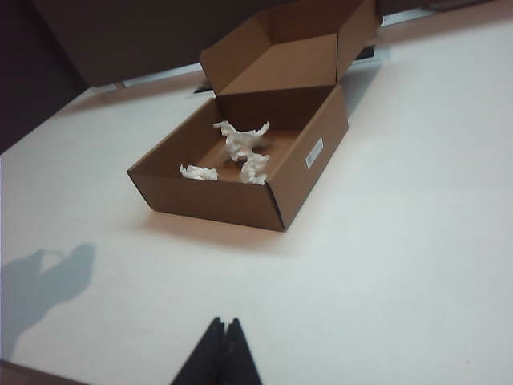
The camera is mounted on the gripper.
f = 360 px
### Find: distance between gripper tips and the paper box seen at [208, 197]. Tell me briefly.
Something like 291 mm.

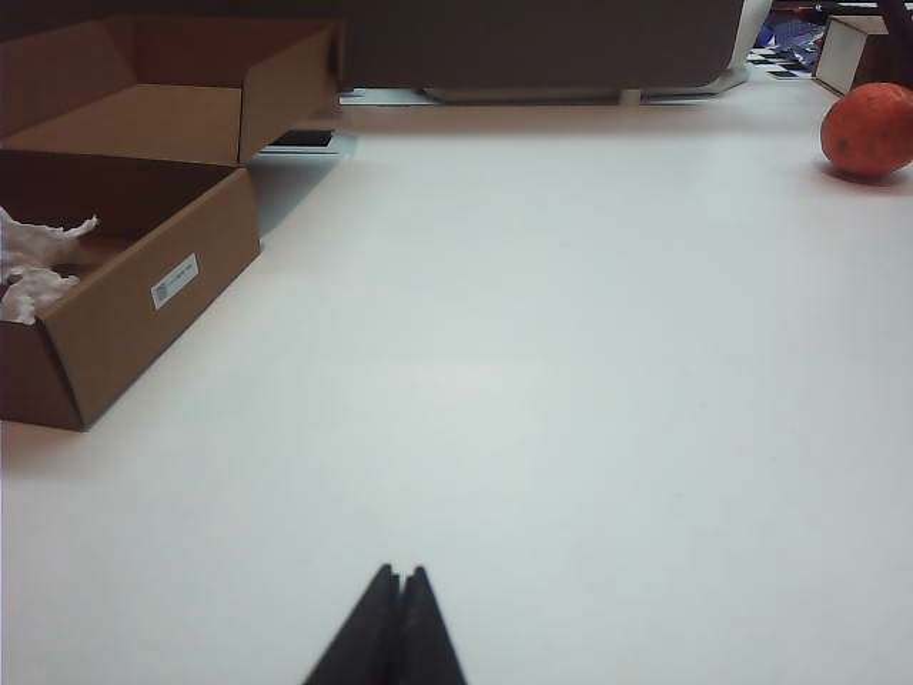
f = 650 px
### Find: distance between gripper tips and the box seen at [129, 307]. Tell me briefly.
Something like 280 mm.

